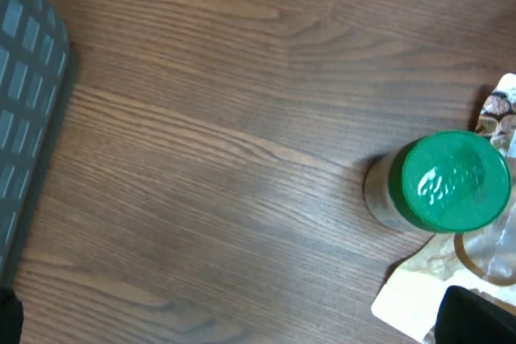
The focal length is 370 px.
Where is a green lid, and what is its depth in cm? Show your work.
Location: (449, 178)
Endpoints: (449, 131), (449, 231)
Size in the image = 231 - 131 = 100 px
Real size ≈ 6.3 cm
Depth = focal length * real size / size in the image = 370 * 6.3 / 100 = 23.3 cm
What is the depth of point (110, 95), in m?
0.349
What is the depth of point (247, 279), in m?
0.315
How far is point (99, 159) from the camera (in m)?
0.343
